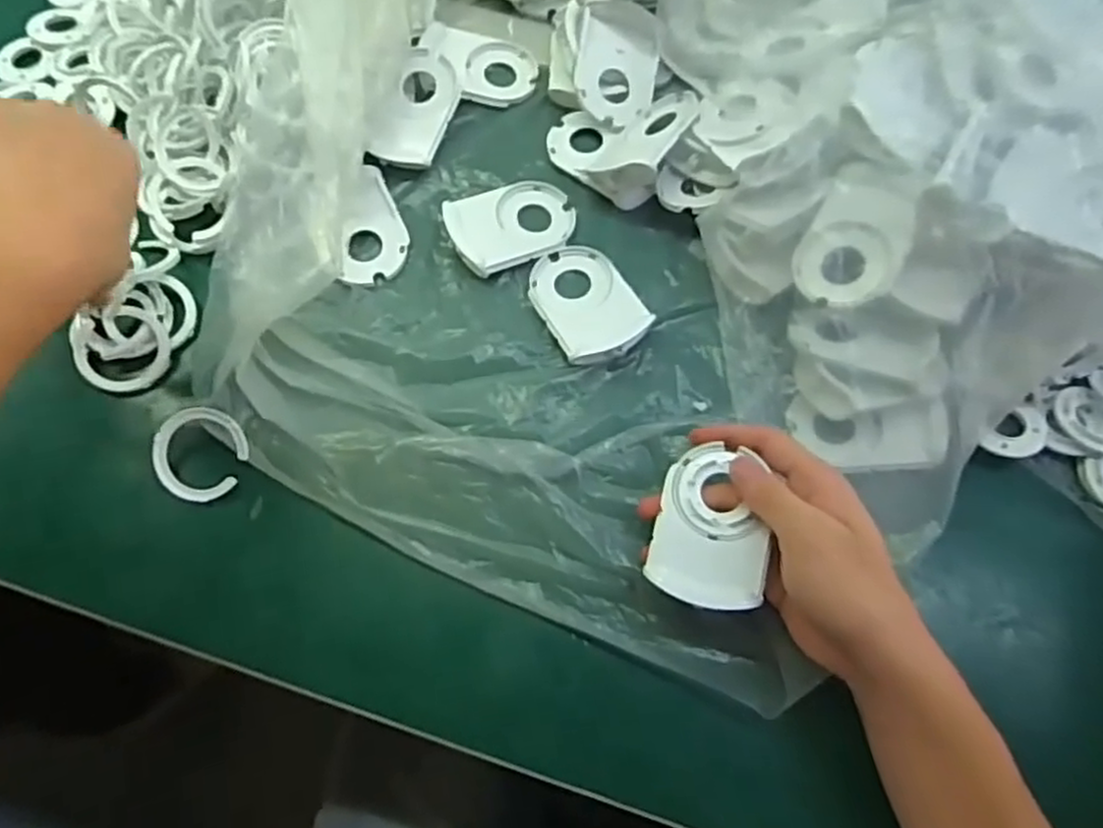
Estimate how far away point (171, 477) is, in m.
0.404
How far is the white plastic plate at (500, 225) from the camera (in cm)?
48.3
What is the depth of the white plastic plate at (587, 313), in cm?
45.8
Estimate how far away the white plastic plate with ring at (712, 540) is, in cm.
37.5
